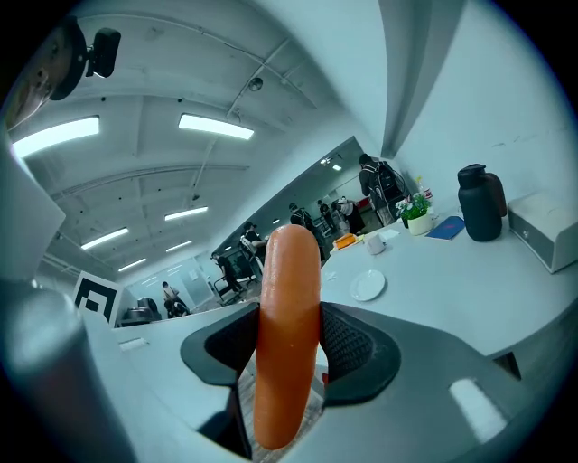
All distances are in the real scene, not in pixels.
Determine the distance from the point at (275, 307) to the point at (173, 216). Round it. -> A straight line from the point at (275, 307) to the point at (173, 216) would be 3.9 metres long.
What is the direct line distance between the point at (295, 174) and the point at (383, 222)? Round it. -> The segment joining the point at (295, 174) and the point at (383, 222) has a length of 2.1 metres.
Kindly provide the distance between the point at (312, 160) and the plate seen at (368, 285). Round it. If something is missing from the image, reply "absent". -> The plate seen at (368, 285) lies at a distance from the point at (312, 160) of about 2.8 metres.
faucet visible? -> no
